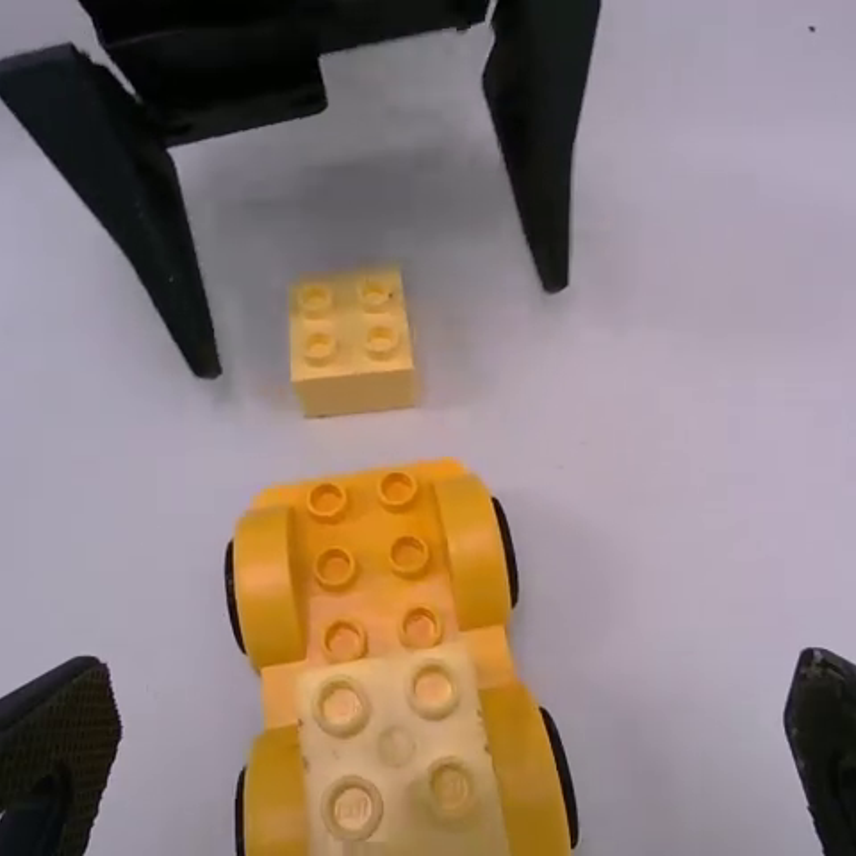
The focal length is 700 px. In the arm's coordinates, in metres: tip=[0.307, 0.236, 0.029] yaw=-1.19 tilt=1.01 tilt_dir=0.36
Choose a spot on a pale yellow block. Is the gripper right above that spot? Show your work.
Pale yellow block: pixel (400, 783)
Going straight down, the gripper lands at: (446, 731)
Error right in the picture ≈ -0.008 m
Error up in the picture ≈ -0.009 m
Picture right, in the arm's axes = (cos(yaw), sin(yaw)) = (cos(-1.19), sin(-1.19)) = (0.372, -0.928)
Picture up, in the arm's axes = (-sin(yaw), cos(yaw)) = (0.928, 0.372)
Move = error right × picture right + error up × picture up = -0.008 × (0.372, -0.928) + (-0.009) × (0.928, 0.372) = (-0.011, 0.004) m
New position = tip + move = (0.307, 0.236) + (-0.011, 0.004) = (0.296, 0.240) m
Length of the move = √((-0.011)² + 0.004²) = 0.012 m
Lined up (within 0.02 m)? 0.012 < 0.02, so yes
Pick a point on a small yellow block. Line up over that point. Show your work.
Small yellow block: pixel (348, 329)
Going straight down, the gripper lands at: (446, 731)
Error right in the picture ≈ -0.026 m
Error up in the picture ≈ 0.105 m
Picture right, in the arm's axes = (cos(yaw), sin(yaw)) = (cos(-1.19), sin(-1.19)) = (0.372, -0.928)
Picture up, in the arm's axes = (-sin(yaw), cos(yaw)) = (0.928, 0.372)
Move = error right × picture right + error up × picture up = -0.026 × (0.372, -0.928) + 0.105 × (0.928, 0.372) = (0.088, 0.063) m
New position = tip + move = (0.307, 0.236) + (0.088, 0.063) = (0.395, 0.299) m
Length of the move = √(0.088² + 0.063²) = 0.108 m
Lined up before moving (within 0.02 m)? 0.108 ≥ 0.02, so no
